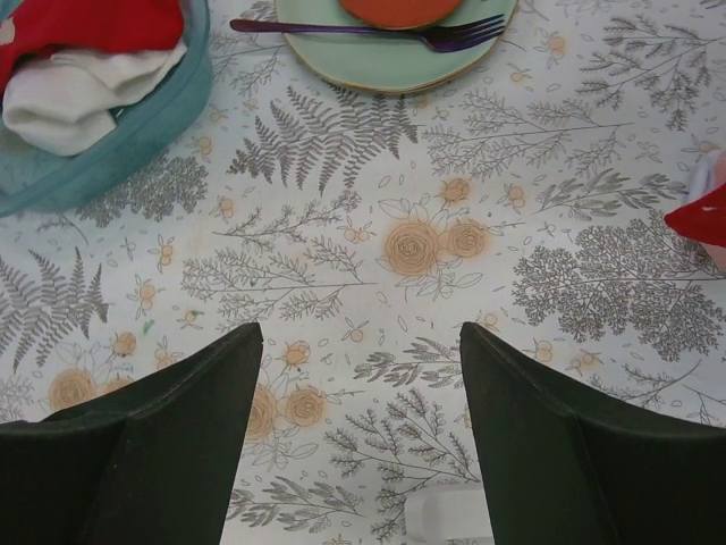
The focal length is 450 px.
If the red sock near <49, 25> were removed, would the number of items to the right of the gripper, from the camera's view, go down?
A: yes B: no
B: no
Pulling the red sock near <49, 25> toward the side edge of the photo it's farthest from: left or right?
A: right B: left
A: right
